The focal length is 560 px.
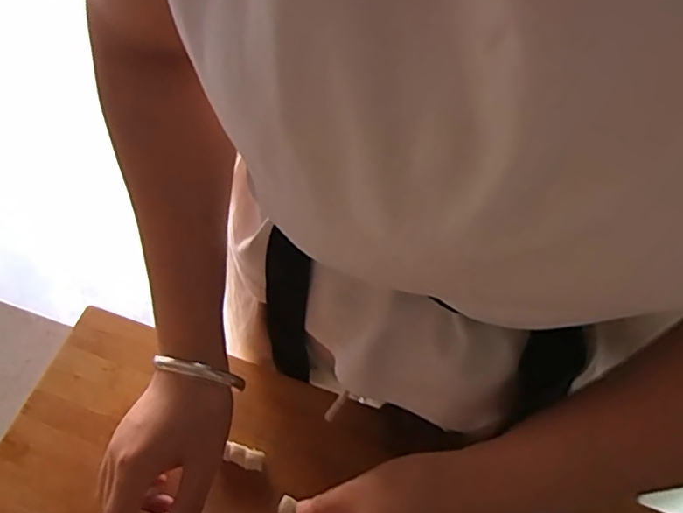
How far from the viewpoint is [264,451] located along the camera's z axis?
410mm

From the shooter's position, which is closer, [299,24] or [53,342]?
[299,24]

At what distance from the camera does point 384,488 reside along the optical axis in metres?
0.316

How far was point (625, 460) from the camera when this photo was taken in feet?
0.949

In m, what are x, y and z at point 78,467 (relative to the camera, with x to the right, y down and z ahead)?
(-0.190, 0.153, 0.382)

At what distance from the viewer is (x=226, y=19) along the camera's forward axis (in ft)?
0.605

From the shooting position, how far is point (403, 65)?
163mm

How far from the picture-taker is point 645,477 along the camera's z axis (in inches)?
11.34

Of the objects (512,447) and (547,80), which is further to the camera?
(512,447)

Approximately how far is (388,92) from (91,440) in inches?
13.85

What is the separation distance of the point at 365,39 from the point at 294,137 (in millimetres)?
47

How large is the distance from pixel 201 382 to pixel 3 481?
0.584 feet

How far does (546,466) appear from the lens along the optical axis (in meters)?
0.293

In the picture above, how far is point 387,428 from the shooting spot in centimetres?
41.1

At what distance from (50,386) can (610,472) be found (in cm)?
37.3

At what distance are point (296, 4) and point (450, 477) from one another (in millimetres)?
245

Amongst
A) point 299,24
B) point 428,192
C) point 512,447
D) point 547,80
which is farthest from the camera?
point 512,447

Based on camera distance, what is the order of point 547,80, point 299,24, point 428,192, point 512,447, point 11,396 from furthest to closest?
point 11,396
point 512,447
point 428,192
point 299,24
point 547,80

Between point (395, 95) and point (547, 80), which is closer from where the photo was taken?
point (547, 80)

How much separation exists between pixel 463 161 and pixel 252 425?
31.1cm

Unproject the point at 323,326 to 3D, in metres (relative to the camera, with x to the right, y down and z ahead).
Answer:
(-0.013, 0.044, 0.353)

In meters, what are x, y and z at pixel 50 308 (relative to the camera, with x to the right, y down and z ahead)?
(-1.034, 0.185, 1.865)

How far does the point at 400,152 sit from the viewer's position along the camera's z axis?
0.184 m
